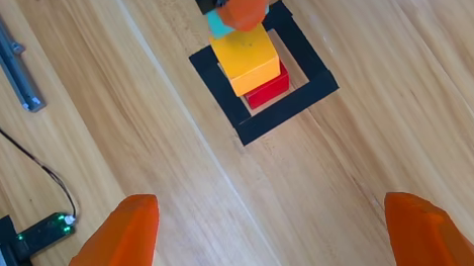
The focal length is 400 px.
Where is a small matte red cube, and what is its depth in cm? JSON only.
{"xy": [275, 86], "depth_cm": 33.9}
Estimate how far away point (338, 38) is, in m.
0.36
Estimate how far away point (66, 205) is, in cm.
37.4
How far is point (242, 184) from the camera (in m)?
0.36
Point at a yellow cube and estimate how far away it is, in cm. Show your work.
Position in the image: (247, 55)
Edges: (223, 69), (271, 43)
Size in pixels = sqrt((271 - 223)^2 + (69 - 43)^2) = 55 px
Actual size ≈ 4.0 cm
Depth = focal length * actual size / size in pixels = 400 * 4.0 / 55 = 29.1 cm
